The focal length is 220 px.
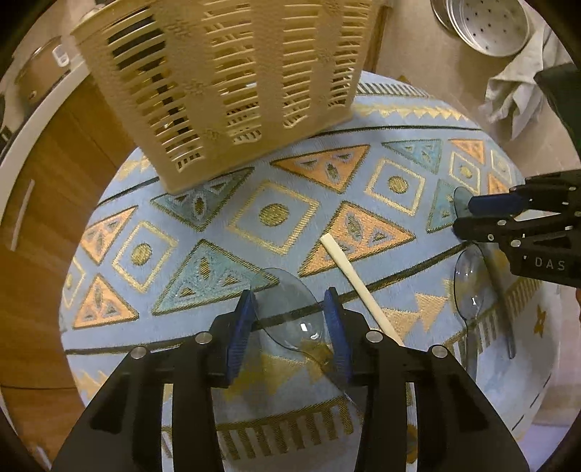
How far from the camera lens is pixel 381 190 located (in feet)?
0.520

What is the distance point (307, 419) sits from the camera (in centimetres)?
10.2

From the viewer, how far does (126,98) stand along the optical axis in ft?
0.237

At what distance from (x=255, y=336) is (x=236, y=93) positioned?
0.144 m

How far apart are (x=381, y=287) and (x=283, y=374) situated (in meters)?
0.080

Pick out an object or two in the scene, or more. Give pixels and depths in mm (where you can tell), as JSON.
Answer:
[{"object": "clear plastic spoon", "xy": [287, 312]}, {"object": "cream chopstick", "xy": [363, 287], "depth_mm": 129}, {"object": "slatted beige basket", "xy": [218, 84], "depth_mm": 96}]

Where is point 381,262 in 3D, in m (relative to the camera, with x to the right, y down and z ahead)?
(0.059, 0.014, 0.138)

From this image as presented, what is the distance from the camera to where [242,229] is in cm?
14.5

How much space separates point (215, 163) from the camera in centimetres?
15.0

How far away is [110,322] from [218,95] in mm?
172

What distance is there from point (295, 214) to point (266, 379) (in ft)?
0.351

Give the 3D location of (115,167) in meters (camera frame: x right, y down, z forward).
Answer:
(-0.528, -0.221, 0.490)

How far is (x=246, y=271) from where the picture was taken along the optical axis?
135 millimetres

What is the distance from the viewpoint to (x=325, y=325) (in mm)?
124

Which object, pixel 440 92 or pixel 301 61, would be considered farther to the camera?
pixel 440 92

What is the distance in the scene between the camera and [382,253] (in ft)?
0.461

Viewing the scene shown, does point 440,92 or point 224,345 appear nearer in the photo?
point 224,345

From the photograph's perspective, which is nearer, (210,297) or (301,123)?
(210,297)
